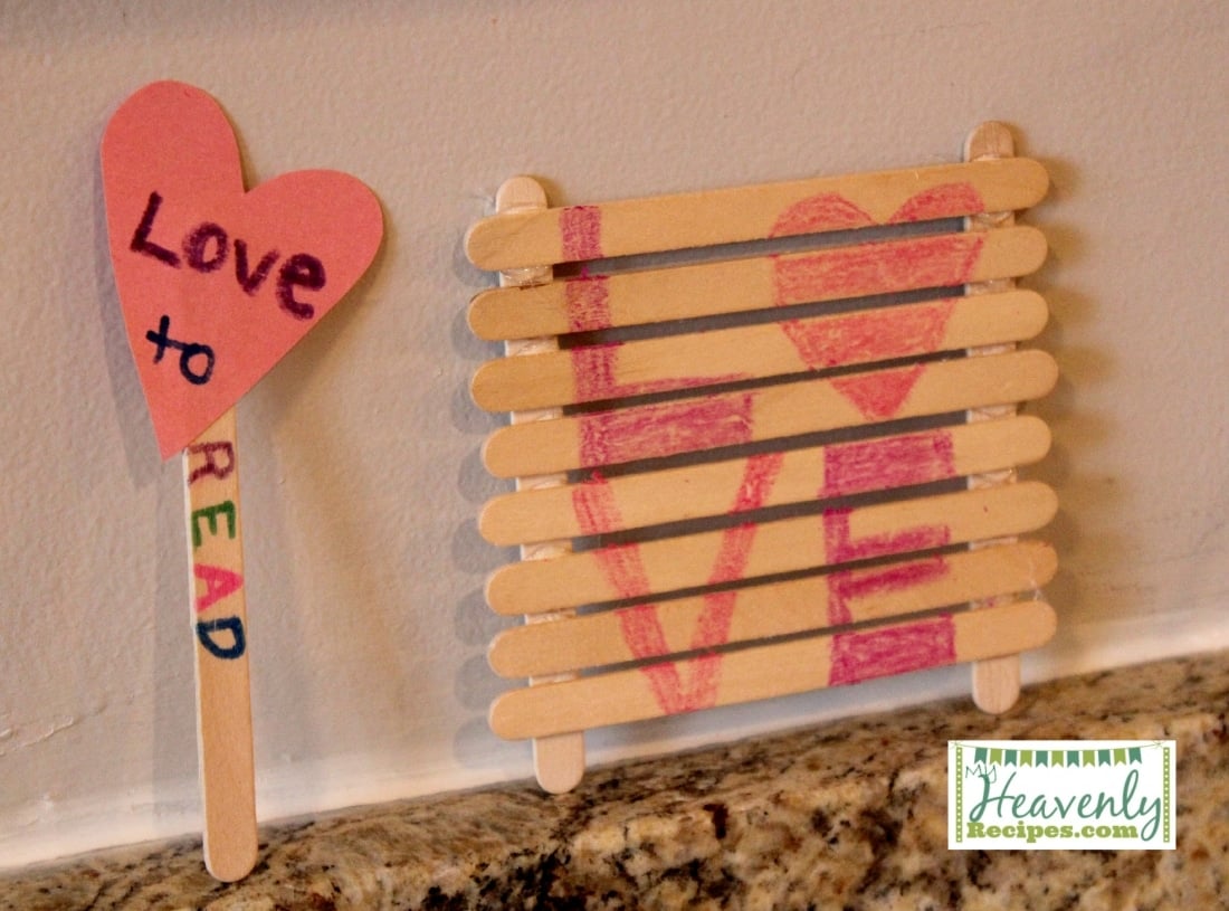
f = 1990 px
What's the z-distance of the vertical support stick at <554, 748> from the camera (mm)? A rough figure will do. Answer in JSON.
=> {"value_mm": 366}
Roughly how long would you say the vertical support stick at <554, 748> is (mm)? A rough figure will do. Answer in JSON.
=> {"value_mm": 113}
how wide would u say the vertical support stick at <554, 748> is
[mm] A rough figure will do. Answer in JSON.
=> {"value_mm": 8}
